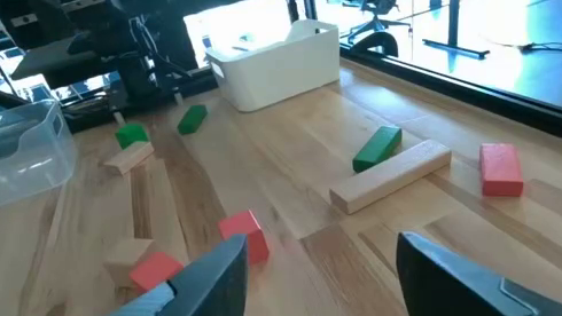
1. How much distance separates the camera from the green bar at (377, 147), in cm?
38.1 centimetres or so.
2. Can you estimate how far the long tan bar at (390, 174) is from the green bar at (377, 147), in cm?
Close to 5.1 centimetres.
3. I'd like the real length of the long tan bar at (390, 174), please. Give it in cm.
12.4 centimetres end to end.
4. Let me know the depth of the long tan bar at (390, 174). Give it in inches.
Its depth is about 13.3 inches.
